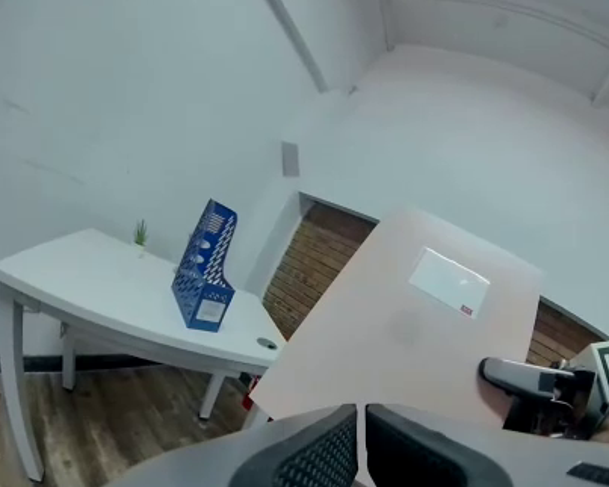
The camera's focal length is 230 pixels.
What's the camera depth reading for point 274,285 in cm? Digits only.

154.6

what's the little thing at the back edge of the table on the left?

it's a small green plant.

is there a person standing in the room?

no, there's nobody in view.

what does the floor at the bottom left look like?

it has a brownish wood-grain plank pattern.

Where along the depth axis is the point seen at 402,318, counting from the camera in cm? Digits only.

21.2

